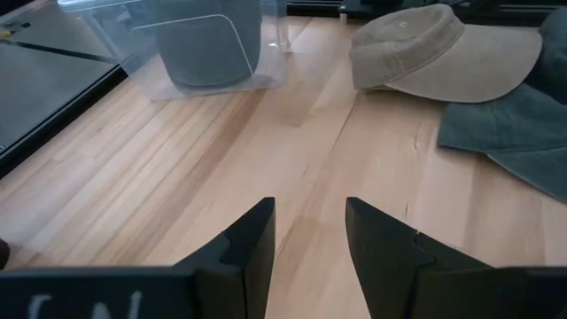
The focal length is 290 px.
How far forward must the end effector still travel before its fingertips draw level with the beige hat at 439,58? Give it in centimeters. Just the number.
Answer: 23.0
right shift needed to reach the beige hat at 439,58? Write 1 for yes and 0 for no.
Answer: 1
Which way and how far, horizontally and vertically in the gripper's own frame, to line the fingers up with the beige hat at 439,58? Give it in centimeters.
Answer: right: 15.5; up: 5.6
